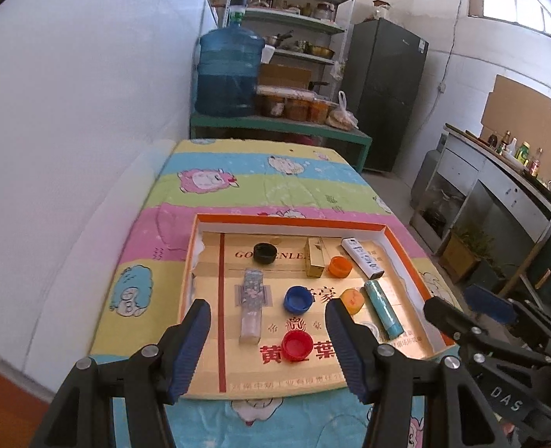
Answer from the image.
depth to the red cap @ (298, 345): 8.3 in
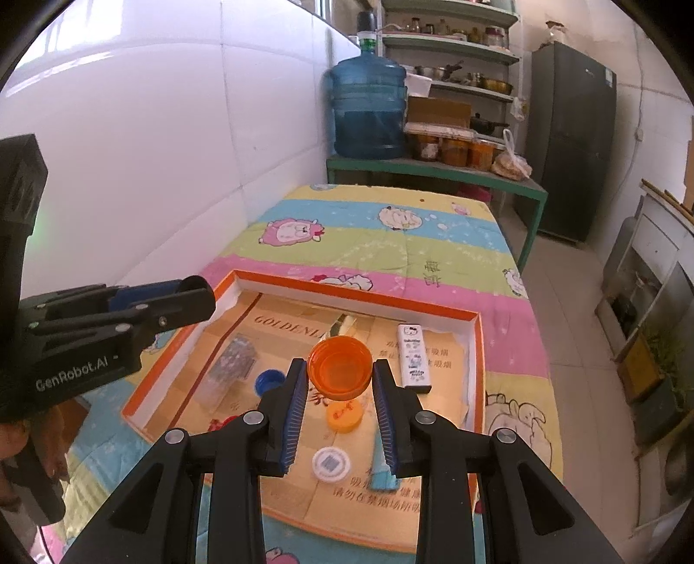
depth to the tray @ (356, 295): 11.4 in
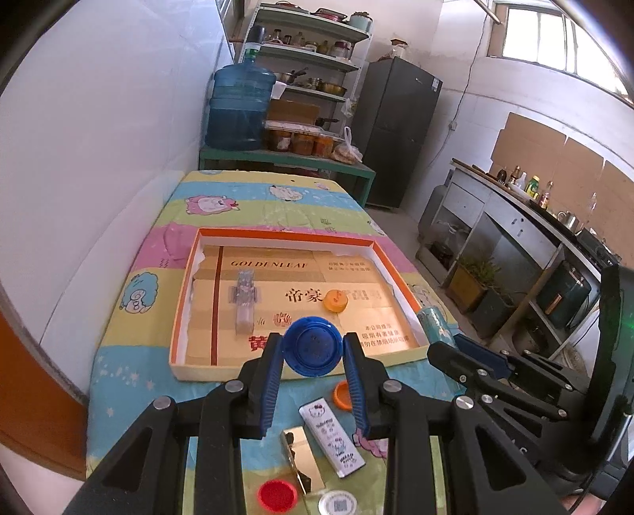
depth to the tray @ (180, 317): 8.5 in
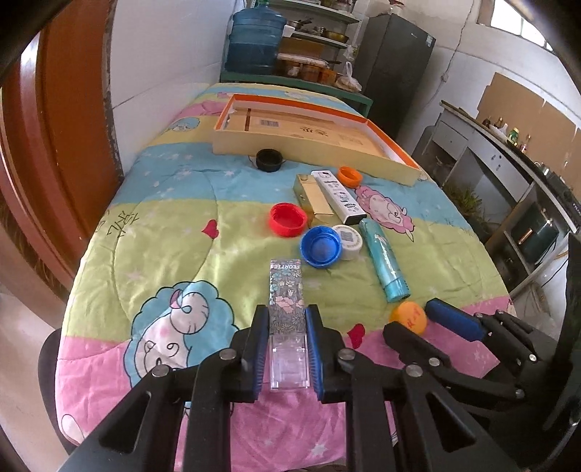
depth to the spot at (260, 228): 7.0 in
